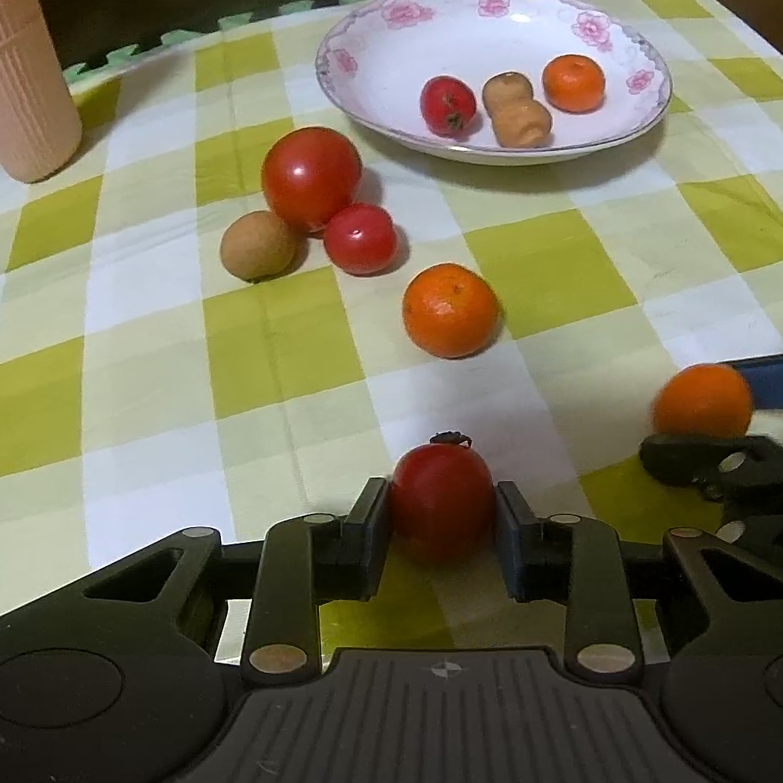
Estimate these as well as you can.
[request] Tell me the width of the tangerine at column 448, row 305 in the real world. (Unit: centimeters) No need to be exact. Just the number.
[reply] 3
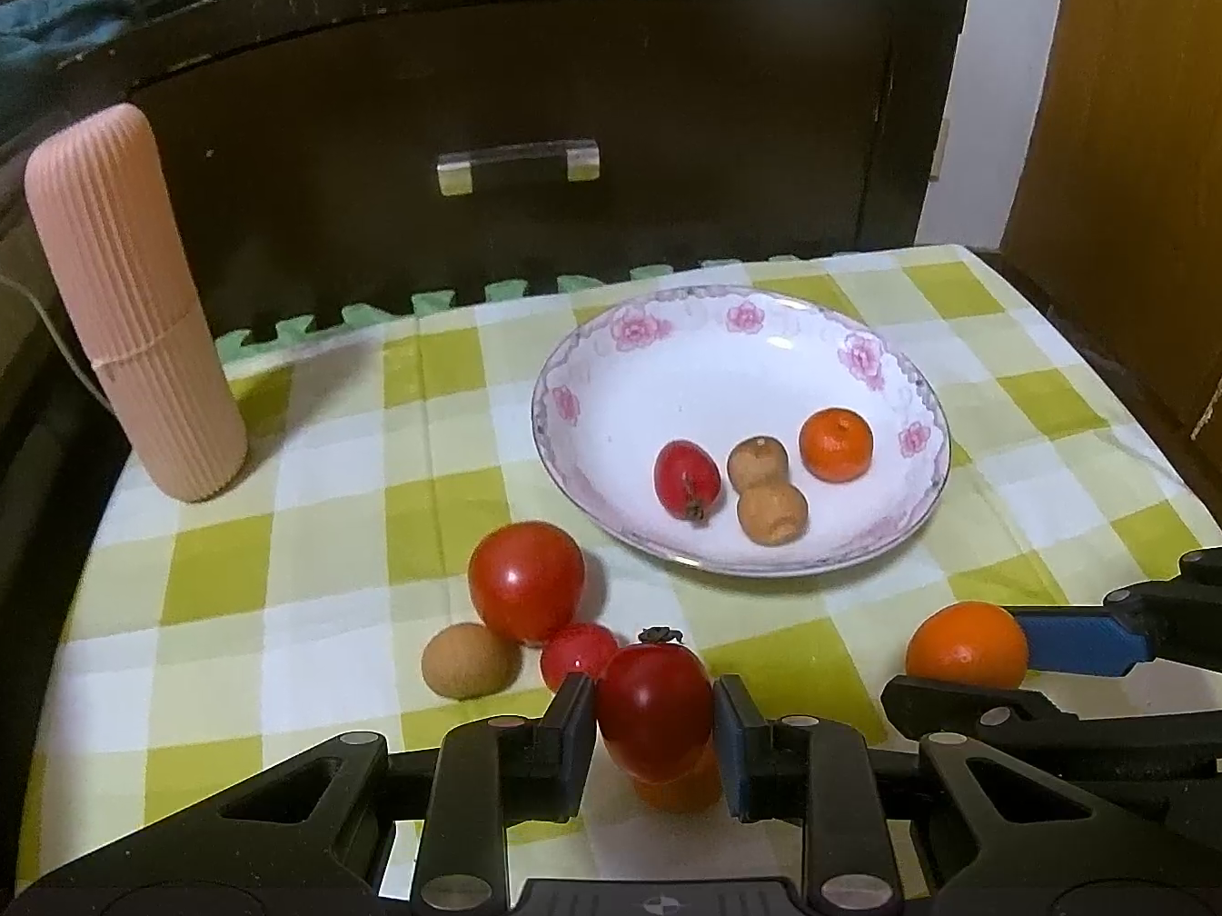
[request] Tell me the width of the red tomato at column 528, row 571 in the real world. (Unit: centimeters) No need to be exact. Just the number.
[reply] 4
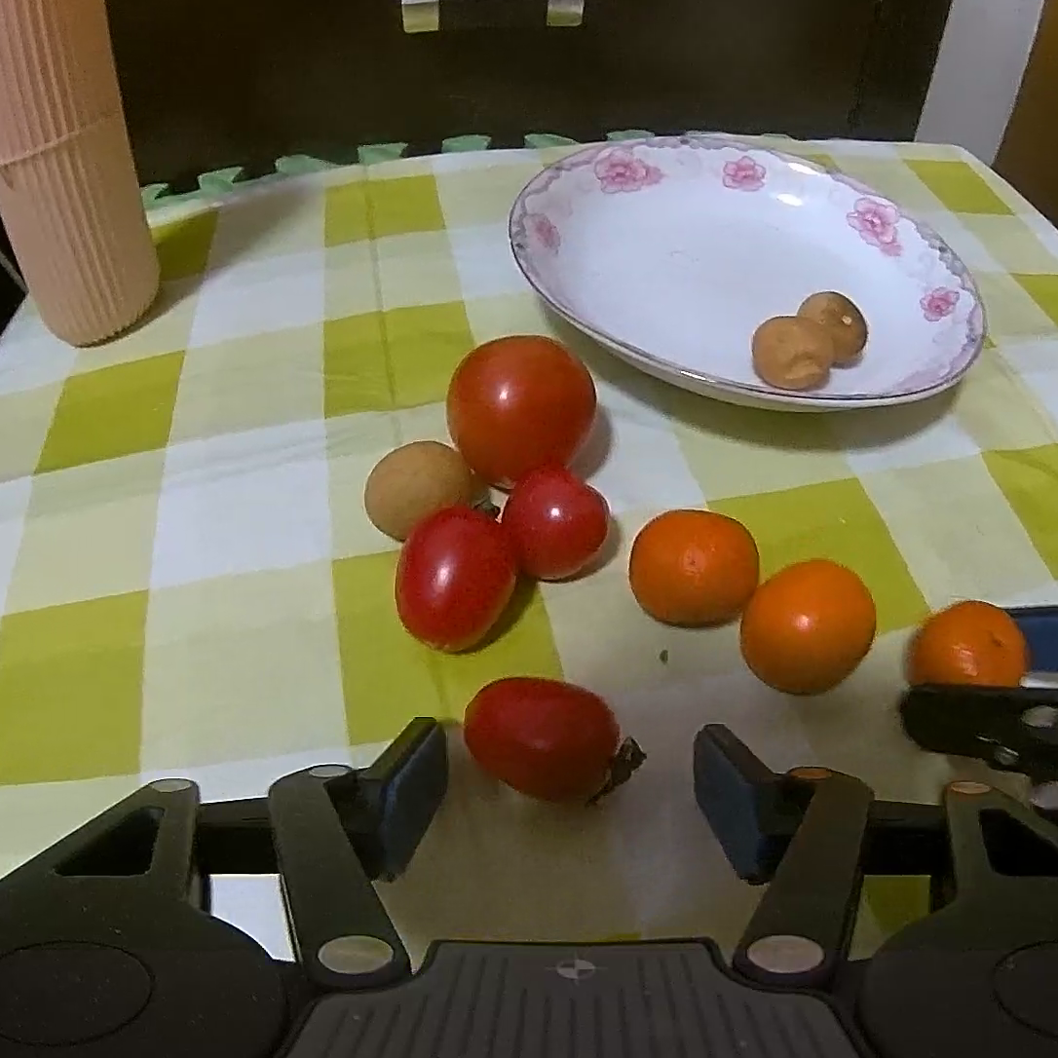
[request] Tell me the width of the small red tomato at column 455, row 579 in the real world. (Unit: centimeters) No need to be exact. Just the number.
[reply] 3
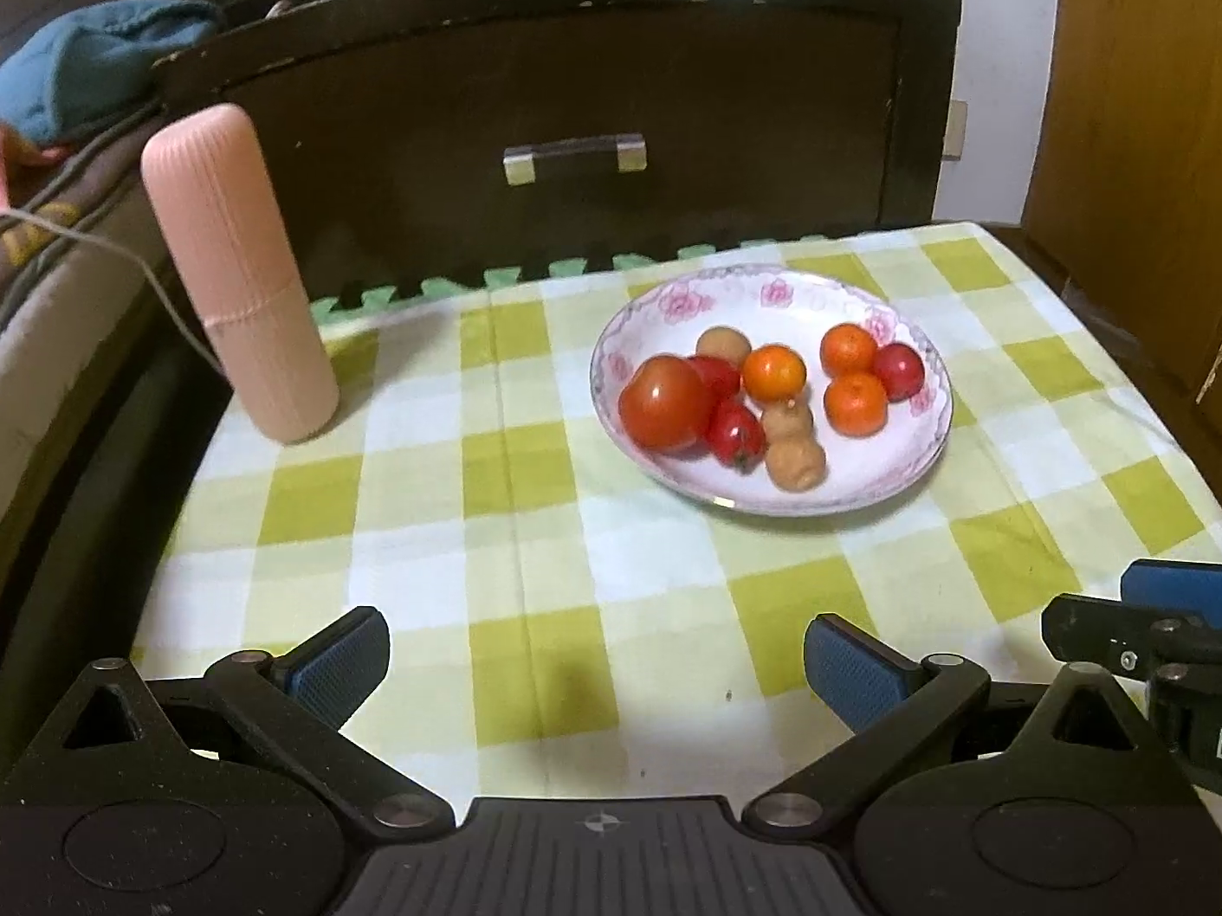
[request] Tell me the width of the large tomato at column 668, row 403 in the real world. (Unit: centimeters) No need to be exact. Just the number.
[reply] 4
